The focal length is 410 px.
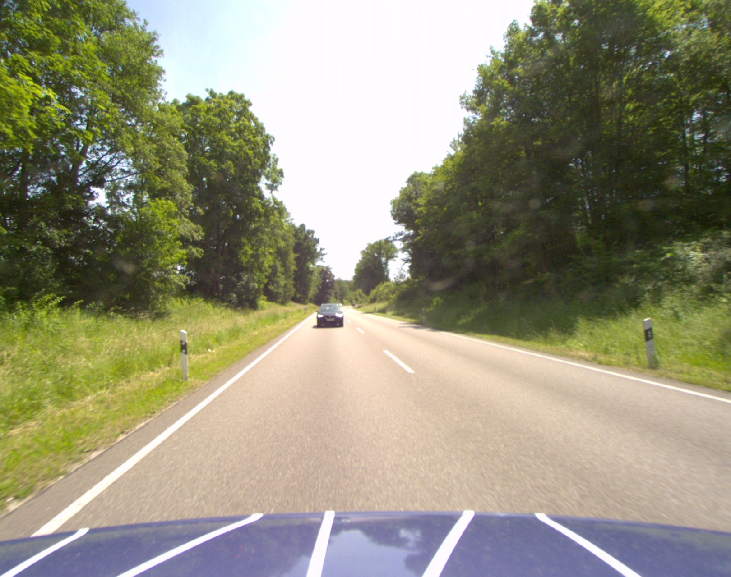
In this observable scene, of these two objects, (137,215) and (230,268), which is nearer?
(137,215)

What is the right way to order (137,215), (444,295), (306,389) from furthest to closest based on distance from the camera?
1. (444,295)
2. (137,215)
3. (306,389)

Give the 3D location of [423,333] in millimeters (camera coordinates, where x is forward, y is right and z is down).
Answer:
(20878, 2743, 2294)

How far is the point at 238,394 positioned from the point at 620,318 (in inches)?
599

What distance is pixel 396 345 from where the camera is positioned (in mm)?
15290

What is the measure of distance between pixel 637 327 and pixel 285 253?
219 feet

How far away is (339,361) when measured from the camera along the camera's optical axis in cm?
1150

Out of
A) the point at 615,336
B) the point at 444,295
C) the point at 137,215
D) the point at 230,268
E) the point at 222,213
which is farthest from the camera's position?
the point at 444,295

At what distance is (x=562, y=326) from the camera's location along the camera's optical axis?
1785 centimetres

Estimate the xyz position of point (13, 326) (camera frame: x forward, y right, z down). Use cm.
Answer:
(1071, -1000, 107)

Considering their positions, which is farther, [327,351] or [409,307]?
[409,307]

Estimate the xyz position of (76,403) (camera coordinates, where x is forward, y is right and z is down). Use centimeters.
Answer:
(661, -503, 198)

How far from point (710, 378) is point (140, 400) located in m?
10.6

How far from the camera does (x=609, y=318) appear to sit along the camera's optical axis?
57.5 feet

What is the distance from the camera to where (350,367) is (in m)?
10.5

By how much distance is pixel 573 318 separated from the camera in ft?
62.2

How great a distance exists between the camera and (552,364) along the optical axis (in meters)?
10.3

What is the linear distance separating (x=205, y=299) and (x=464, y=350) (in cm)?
2276

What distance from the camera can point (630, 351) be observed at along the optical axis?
11500mm

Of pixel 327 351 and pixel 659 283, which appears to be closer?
pixel 327 351

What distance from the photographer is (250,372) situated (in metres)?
9.92

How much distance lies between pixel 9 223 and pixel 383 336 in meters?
15.8

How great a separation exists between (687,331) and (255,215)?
97.0ft
